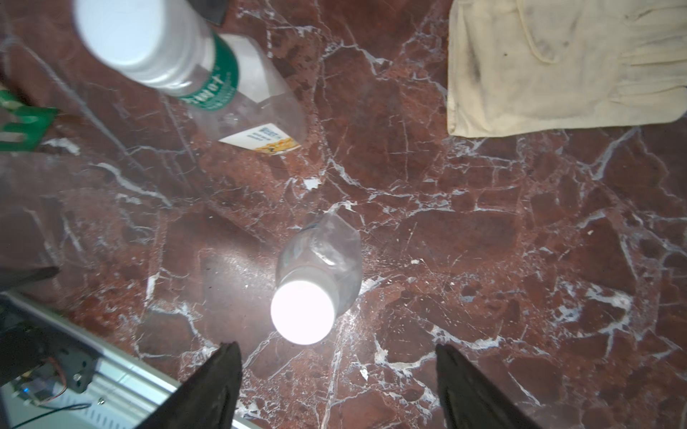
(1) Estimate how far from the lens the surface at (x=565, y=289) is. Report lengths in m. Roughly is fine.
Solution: 0.29 meters
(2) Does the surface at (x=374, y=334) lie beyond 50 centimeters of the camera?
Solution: no
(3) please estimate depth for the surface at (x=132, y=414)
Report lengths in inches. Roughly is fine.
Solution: 15 inches
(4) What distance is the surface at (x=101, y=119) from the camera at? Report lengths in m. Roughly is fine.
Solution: 0.32 meters
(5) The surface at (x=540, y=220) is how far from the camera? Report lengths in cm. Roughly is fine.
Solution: 28 centimeters
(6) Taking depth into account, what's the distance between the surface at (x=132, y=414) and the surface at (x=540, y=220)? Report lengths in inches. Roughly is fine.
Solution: 25 inches
